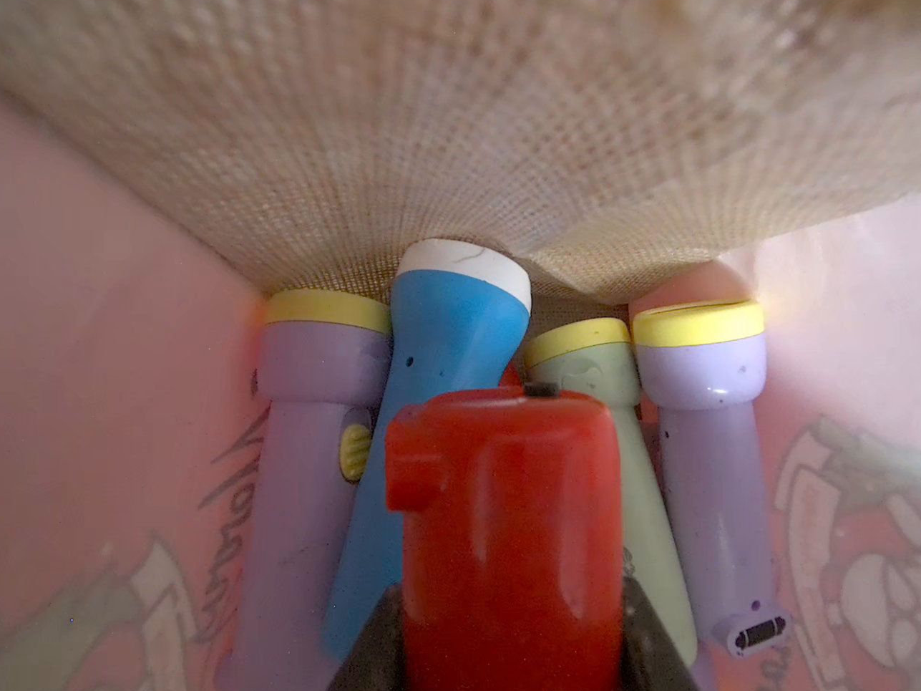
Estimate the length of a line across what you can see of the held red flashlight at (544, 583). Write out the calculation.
True size ≈ 3.2 cm
Edge pixels: (403, 587), (622, 581)
Apparent size = √((622 - 403)² + (587 - 581)²) = 219 px
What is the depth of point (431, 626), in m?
0.066
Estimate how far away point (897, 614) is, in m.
0.155
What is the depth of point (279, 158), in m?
0.080
